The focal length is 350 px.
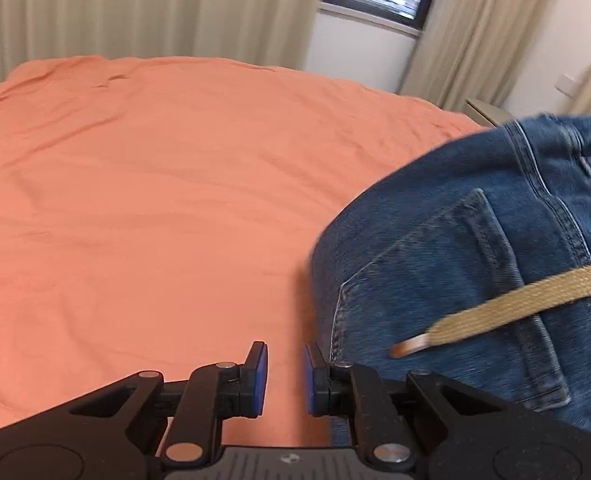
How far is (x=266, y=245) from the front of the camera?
15.36 inches

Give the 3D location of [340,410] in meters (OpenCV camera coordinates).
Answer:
(0.014, 0.052, 0.099)

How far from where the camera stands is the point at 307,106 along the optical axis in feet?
2.247

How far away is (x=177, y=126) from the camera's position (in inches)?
20.64

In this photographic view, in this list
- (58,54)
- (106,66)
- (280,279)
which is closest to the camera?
(280,279)

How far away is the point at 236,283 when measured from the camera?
1.119 feet

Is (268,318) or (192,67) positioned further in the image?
(192,67)

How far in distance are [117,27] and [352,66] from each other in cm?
102.8

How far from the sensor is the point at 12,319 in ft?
0.809

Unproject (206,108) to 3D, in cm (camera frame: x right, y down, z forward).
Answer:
(-15.6, -23.5, 58.4)

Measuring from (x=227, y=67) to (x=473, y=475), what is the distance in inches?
33.99

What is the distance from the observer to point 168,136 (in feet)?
1.646

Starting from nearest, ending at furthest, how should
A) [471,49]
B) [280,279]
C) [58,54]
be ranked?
[280,279] → [58,54] → [471,49]

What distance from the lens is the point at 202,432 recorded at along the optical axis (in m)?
0.066

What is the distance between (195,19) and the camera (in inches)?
42.39

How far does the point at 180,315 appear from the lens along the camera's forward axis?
0.297 metres

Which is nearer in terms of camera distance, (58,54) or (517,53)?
(58,54)

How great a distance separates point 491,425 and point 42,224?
427 millimetres

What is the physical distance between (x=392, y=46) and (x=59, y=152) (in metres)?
1.524

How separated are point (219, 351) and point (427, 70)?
1.590m

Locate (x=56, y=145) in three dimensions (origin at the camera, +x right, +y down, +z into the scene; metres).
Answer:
(-0.357, -0.149, 0.431)

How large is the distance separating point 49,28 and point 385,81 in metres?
1.508

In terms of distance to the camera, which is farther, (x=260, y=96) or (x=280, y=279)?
(x=260, y=96)
